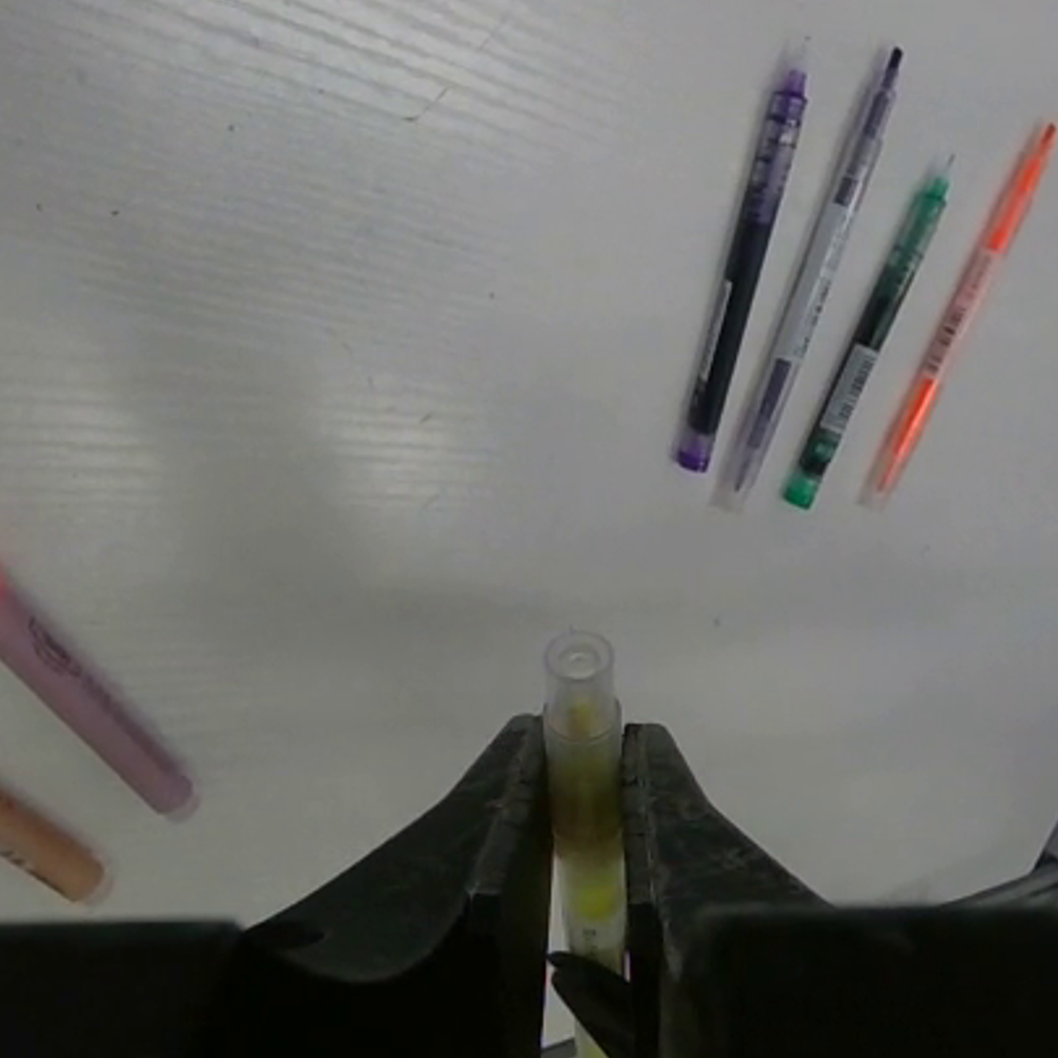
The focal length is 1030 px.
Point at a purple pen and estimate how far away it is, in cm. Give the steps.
Location: (740, 270)
Endpoints: (690, 468), (797, 63)
Apparent size = √((797 - 690)² + (468 - 63)²) = 419 px
Real size ≈ 11.5 cm
Depth = focal length × real size / apparent size = 1030 × 11.5 / 419 = 28.3 cm
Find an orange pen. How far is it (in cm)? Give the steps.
Location: (962, 309)
Endpoints: (872, 502), (1051, 124)
Apparent size = √((1051 - 872)² + (502 - 124)²) = 418 px
Real size ≈ 14.3 cm
Depth = focal length × real size / apparent size = 1030 × 14.3 / 418 = 35.2 cm
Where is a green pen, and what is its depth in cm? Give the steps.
Location: (871, 335)
Endpoints: (794, 505), (944, 166)
Apparent size = √((944 - 794)² + (505 - 166)²) = 371 px
Real size ≈ 12.0 cm
Depth = focal length × real size / apparent size = 1030 × 12.0 / 371 = 33.3 cm
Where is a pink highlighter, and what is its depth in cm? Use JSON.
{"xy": [9, 623], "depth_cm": 22.0}
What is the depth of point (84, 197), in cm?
19.5
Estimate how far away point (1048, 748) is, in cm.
61.9
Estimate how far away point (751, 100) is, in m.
0.273
